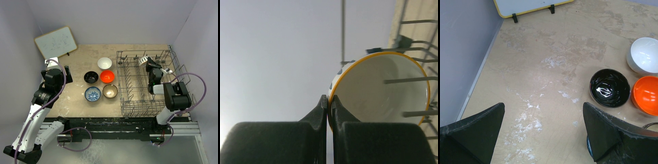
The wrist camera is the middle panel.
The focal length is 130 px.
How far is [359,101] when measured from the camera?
16.1cm

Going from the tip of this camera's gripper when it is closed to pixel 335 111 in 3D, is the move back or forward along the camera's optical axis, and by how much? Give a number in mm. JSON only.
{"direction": "back", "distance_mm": 52}

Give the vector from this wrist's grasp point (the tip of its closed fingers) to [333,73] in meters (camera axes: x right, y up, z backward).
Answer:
(0.012, 0.054, -0.377)

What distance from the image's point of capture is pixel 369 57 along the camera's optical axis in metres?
0.124

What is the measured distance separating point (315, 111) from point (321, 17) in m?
0.374

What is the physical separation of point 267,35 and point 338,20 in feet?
0.780

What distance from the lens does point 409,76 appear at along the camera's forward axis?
147 millimetres

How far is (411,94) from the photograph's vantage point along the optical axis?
157 mm

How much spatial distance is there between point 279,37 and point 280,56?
0.227 ft

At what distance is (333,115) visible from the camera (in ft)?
0.304

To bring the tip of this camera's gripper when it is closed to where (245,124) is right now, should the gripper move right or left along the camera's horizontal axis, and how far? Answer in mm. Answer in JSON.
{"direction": "left", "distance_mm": 21}

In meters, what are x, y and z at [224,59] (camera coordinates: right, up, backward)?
(-0.388, 0.089, -0.481)

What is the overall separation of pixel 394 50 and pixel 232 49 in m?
0.517

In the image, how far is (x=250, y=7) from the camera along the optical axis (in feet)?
1.267

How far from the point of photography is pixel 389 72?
0.148m

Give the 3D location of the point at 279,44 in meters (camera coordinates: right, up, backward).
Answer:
(-0.176, 0.134, -0.455)

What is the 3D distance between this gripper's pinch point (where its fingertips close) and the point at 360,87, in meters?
0.036

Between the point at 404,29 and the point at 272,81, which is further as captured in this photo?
the point at 272,81

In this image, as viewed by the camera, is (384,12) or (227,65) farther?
(227,65)

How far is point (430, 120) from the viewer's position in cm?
24.1

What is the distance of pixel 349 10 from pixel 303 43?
0.177m

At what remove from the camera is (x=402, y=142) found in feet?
0.102

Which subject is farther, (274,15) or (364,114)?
(274,15)

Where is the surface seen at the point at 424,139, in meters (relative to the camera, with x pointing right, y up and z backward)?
(0.023, -0.014, -0.032)

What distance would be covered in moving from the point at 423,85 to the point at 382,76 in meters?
0.046

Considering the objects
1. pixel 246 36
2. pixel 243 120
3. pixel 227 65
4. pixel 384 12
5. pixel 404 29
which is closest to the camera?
pixel 404 29

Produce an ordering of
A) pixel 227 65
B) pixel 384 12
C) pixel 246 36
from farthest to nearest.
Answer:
pixel 227 65, pixel 246 36, pixel 384 12
